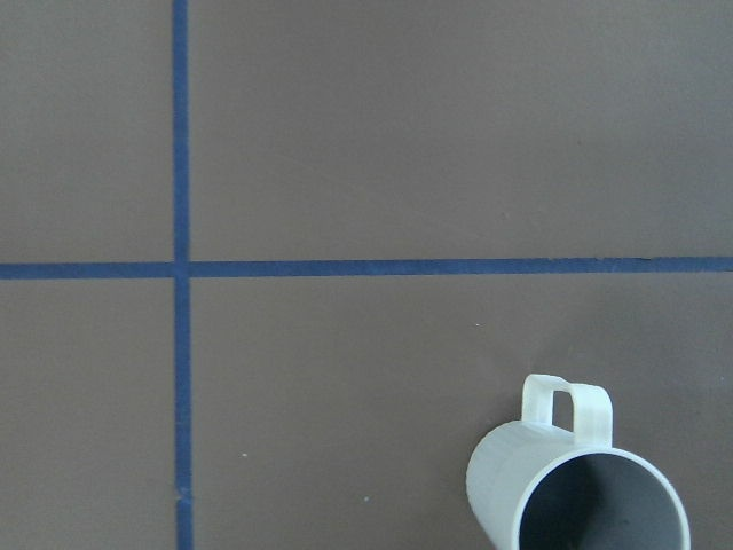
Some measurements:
### What is the Euclidean distance between point column 249, row 180 and point column 628, row 115? (Unit: centimeters) A rough figure will do.
25 cm

### Quick one: depth of point column 63, row 33? (Unit: centimeters) A rough figure will do.
34 cm

### Looking at this photo, what's the depth of point column 652, row 105? (Unit: centimeters) A rough figure will do.
36 cm

### Measure how far point column 652, row 105 and point column 648, row 122 are from each other. (Unit: centimeters) A rough figure will do.
1 cm

